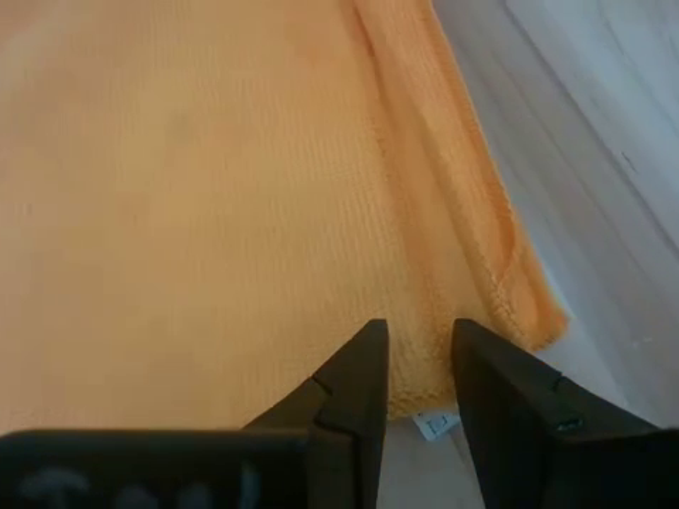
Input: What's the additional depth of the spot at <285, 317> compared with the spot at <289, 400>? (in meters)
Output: 0.053
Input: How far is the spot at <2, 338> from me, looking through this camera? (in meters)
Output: 0.129
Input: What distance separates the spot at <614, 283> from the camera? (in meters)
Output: 0.118
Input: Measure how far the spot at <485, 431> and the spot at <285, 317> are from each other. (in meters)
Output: 0.058
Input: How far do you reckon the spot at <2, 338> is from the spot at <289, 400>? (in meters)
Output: 0.103
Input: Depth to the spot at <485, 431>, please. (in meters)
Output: 0.081
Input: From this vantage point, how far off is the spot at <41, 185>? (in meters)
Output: 0.142
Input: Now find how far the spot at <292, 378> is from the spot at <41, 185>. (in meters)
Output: 0.096
